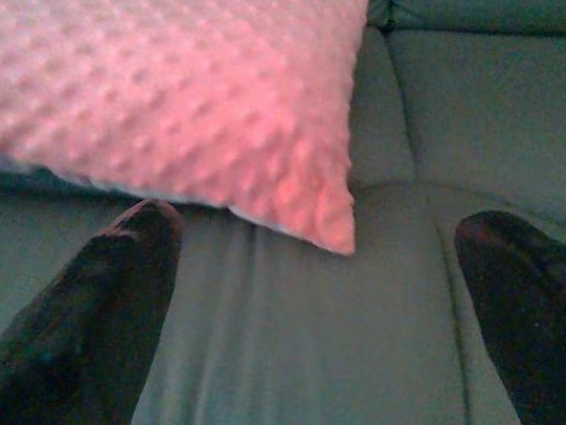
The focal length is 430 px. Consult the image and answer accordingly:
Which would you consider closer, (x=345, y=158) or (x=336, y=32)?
(x=345, y=158)

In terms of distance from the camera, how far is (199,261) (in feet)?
0.846

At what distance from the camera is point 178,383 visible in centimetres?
22.0

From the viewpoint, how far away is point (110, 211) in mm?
282

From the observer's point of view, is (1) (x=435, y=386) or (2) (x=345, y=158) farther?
(2) (x=345, y=158)

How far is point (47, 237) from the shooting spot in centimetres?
26.7

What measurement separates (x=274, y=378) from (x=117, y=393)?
0.166 m

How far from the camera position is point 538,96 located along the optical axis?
398mm

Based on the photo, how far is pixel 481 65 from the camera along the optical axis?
44.0cm

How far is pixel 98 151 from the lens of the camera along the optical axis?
24.5 centimetres

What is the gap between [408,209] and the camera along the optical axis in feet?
0.993

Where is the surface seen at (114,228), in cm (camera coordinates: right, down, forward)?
(-3.2, 0.3, 8.0)

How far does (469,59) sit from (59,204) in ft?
1.382

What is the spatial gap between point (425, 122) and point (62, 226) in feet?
0.999

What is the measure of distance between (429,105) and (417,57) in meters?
0.094

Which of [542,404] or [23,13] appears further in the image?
[23,13]

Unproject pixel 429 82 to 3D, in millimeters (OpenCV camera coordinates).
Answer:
(148, -132, 424)

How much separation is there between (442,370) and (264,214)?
130 mm

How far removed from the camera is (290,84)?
0.795 feet

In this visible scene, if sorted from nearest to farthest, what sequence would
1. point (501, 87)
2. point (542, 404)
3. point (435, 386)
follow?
point (542, 404), point (435, 386), point (501, 87)

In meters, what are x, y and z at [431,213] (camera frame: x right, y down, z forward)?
(0.106, 0.000, 0.304)

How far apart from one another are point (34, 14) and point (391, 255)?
0.267m

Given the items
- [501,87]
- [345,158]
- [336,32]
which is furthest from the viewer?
[501,87]
